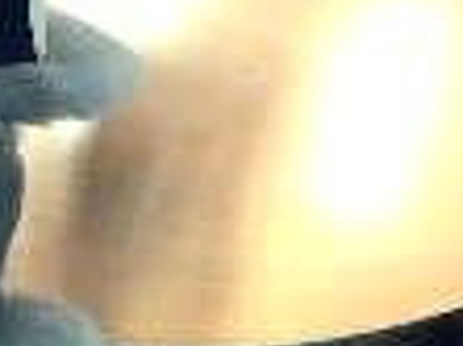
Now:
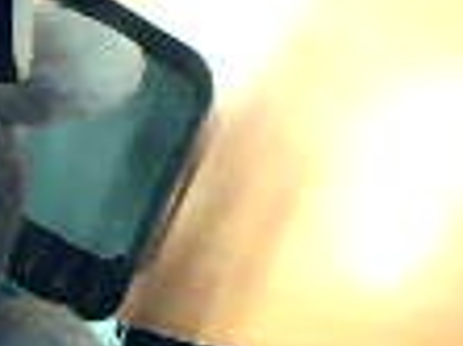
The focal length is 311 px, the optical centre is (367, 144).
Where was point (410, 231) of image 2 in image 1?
[313, 155]
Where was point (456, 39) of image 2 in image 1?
out of view
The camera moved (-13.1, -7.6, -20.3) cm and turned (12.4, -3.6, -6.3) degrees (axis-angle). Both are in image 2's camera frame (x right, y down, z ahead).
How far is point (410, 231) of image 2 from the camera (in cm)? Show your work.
Same point in image 1: (313, 155)
Lens distortion: small
Without the rotation = (313, 155) rotated by (-12.4, 3.6, 6.3) degrees = (327, 218)
Parallax in x = 327 - 410 = -83 px
Pixels from centre = 327 - 367 = -40 px
Depth = (focal length * move right - pixels from centre * move ahead) / parallax = (311 * (-13.1) - (-40) * (-20.3)) / (-83) = (-4074.1 - 812) / (-83) = -4886.1 / (-83) = 58.9 cm
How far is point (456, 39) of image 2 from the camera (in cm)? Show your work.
Same point in image 1: out of view, so can't triangulate
Estimated depth: about 61.9 cm
